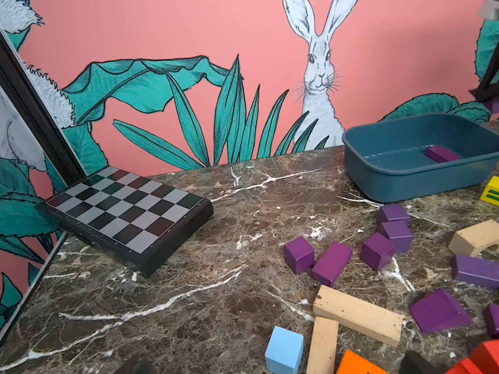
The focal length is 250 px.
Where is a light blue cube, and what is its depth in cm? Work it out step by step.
Position in the image: (283, 354)
Endpoints: (267, 347), (300, 359)
Apparent span = √((300 - 267)² + (359 - 347)²) = 35 px
Real span ≈ 3.1 cm
Distance = focal length · real span / apparent span = 250 · 3.1 / 35 = 22.1 cm
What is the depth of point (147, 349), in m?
0.273
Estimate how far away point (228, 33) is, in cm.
45.9
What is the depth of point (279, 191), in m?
0.464
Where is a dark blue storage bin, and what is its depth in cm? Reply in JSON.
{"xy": [384, 148], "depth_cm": 51.7}
